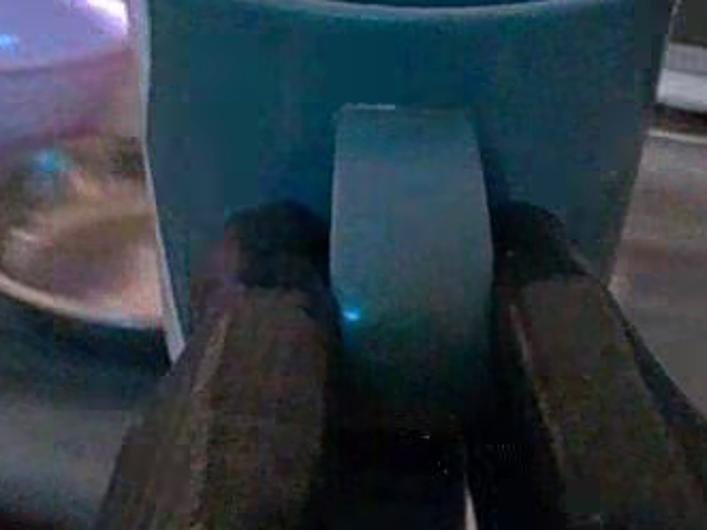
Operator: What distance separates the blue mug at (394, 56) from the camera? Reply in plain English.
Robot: In camera coordinates, the blue mug at (394, 56) has a depth of 0.086 m.
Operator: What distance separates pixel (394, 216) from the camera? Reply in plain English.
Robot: In camera coordinates, pixel (394, 216) has a depth of 0.077 m.
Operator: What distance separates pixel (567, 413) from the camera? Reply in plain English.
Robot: In camera coordinates, pixel (567, 413) has a depth of 0.064 m.
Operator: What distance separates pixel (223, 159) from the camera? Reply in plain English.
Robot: In camera coordinates, pixel (223, 159) has a depth of 0.102 m.
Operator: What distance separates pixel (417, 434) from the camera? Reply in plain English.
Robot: In camera coordinates, pixel (417, 434) has a depth of 0.078 m.
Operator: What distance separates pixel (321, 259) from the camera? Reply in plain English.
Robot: In camera coordinates, pixel (321, 259) has a depth of 0.083 m.
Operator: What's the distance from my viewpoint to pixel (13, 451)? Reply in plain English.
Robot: Pixel (13, 451) appears at a camera distance of 0.219 m.
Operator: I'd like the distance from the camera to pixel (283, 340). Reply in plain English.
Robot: In this image, the depth of pixel (283, 340) is roughly 0.068 m.
